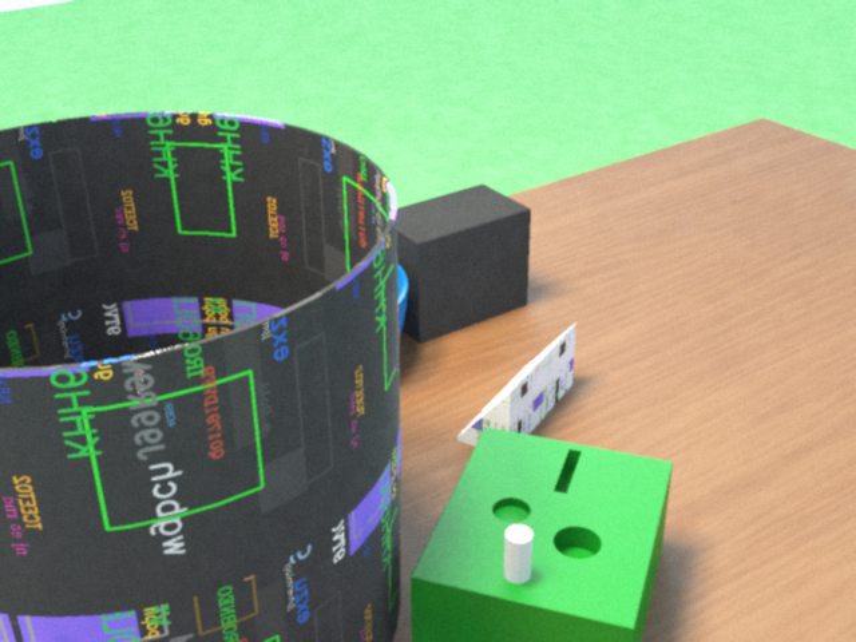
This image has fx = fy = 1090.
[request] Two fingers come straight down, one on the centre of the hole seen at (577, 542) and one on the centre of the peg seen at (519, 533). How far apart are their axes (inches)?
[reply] 1.4 inches
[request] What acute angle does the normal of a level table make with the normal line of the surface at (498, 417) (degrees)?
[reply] 90 deg
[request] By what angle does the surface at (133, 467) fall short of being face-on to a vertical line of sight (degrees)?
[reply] 90 deg
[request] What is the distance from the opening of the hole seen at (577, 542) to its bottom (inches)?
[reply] 0.5 inches
